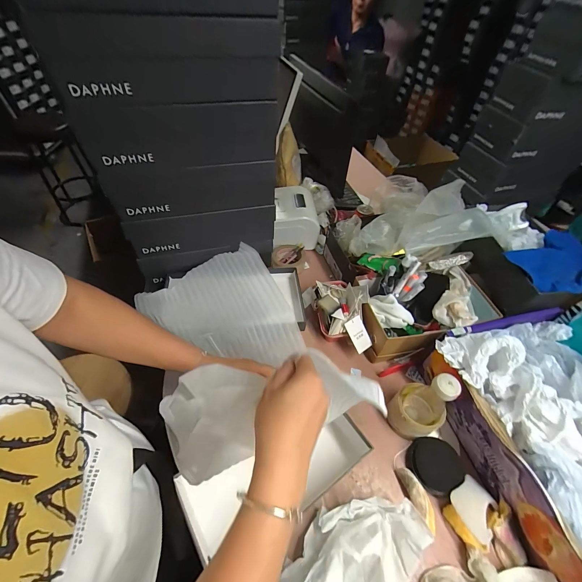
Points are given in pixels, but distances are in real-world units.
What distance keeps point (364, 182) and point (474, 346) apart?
786 millimetres

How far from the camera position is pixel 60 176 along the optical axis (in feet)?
5.909

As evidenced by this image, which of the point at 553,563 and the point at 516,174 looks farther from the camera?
the point at 516,174

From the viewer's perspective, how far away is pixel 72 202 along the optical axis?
1.871 metres

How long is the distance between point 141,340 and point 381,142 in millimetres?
1901

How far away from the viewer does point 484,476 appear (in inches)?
20.43

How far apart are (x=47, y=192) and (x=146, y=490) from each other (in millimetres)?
2141

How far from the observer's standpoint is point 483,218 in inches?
28.20

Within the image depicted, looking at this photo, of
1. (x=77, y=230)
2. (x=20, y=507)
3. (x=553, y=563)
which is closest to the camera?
(x=20, y=507)

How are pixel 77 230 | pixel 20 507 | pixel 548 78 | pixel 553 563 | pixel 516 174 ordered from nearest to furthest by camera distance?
pixel 20 507, pixel 553 563, pixel 548 78, pixel 516 174, pixel 77 230

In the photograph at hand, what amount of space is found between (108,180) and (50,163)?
1893mm

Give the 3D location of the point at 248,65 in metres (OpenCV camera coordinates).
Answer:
(-0.058, -0.312, 0.395)

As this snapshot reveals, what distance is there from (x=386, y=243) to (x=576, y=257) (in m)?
0.371

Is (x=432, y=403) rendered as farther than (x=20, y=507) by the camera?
Yes

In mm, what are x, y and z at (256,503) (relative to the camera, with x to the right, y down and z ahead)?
(-26, 160, 215)

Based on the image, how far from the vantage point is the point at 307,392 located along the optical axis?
270 mm

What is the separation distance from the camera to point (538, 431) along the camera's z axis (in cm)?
43.7

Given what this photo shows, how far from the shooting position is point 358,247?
761 millimetres

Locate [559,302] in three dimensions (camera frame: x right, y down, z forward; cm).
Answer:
(56.7, 2.4, 60.2)

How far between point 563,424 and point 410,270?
381 millimetres

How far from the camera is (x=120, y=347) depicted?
39.7 centimetres

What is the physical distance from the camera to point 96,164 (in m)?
0.438
